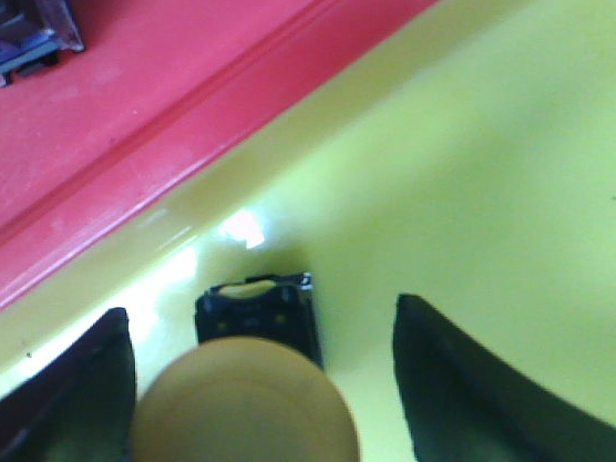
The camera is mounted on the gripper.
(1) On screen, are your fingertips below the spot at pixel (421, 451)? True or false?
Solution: False.
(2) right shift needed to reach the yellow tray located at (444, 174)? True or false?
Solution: true
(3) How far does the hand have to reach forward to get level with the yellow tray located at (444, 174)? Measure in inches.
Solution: 2.0 in or so.
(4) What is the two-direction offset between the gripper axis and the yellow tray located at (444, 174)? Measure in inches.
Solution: It's 2.0 in right and 0.8 in up in the gripper's frame.
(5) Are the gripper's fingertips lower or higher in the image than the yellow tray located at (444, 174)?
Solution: In the image, the gripper's fingertips appear lower than the yellow tray located at (444, 174).
